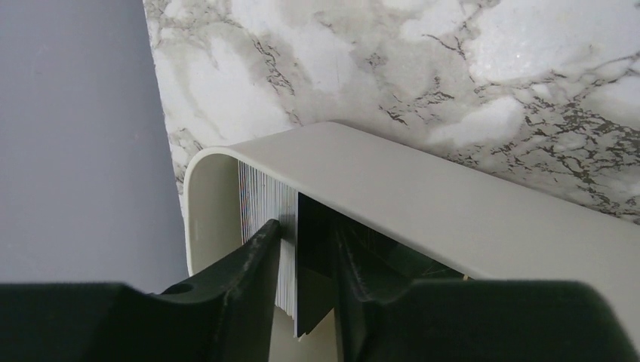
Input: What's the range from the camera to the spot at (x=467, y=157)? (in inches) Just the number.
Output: 5.9
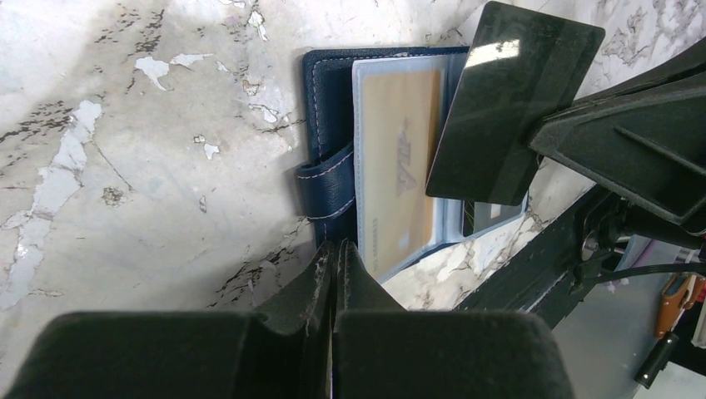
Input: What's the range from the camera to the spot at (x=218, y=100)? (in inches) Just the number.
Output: 4.5
